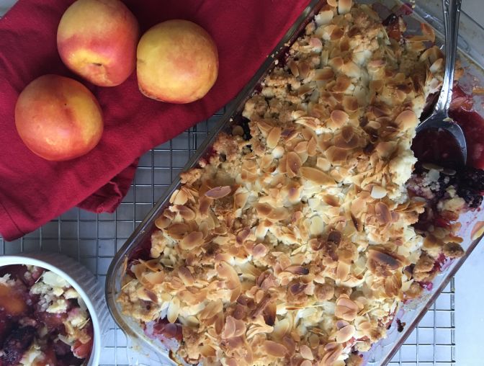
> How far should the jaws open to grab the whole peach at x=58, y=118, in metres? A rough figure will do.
around 0.06 m
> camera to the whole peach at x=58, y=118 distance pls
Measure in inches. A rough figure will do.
around 18 in
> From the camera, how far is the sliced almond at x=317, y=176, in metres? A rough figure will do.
around 0.44 m
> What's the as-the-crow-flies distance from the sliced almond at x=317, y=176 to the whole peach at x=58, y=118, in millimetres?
around 176 mm
